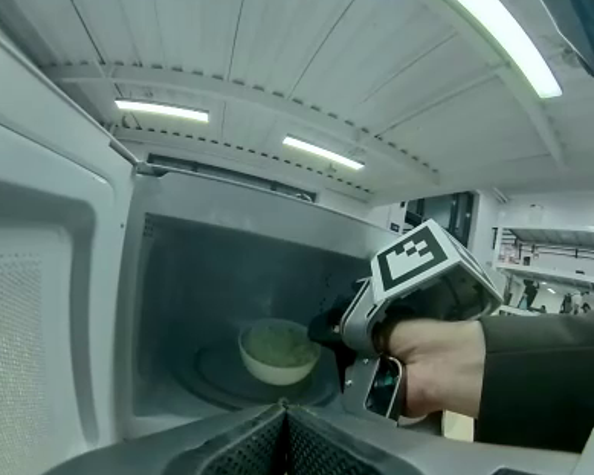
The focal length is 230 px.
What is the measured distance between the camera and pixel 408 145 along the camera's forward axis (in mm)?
3150

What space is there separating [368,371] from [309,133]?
3.653 m

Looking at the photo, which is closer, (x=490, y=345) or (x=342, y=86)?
(x=490, y=345)

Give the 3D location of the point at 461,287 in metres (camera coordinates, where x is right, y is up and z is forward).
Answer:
(0.118, -0.030, 0.144)

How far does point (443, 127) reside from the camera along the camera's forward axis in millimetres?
2529

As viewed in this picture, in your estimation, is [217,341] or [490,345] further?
[217,341]

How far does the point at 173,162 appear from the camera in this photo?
401.2cm

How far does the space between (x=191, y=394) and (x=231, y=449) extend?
18.7cm

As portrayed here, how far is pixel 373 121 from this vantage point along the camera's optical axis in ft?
9.421

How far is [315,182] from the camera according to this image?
4.797m

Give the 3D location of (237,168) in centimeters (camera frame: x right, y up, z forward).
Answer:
(-109.9, 132.2, 435.0)

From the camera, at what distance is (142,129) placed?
11.928 ft

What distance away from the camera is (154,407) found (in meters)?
0.153

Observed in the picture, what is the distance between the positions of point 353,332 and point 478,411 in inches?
4.04

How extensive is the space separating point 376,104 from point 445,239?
295.5 centimetres

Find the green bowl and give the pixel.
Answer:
[280, 355]

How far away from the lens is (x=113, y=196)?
0.117 m

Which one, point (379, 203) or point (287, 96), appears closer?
point (287, 96)
